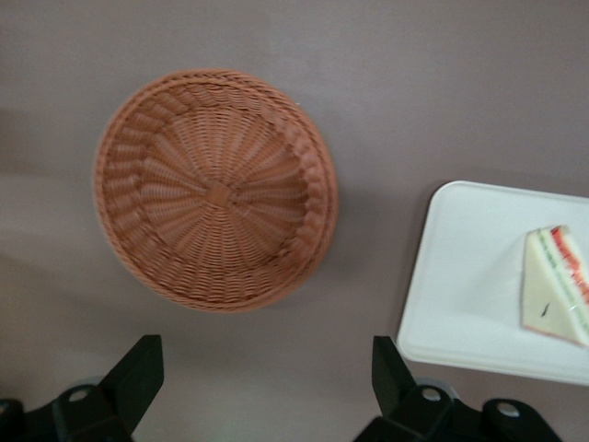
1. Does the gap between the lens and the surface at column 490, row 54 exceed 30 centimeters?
yes
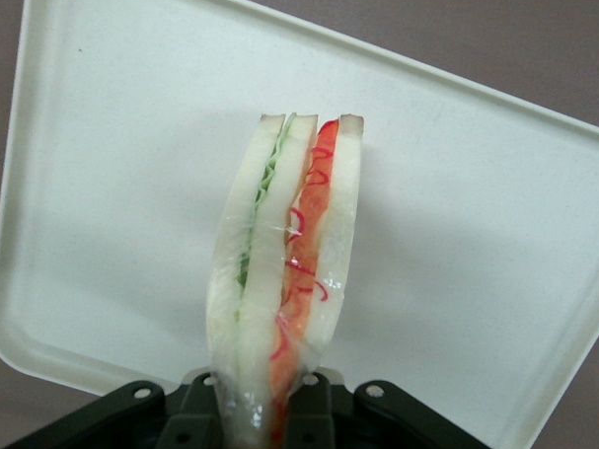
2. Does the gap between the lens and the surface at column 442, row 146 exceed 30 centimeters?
no
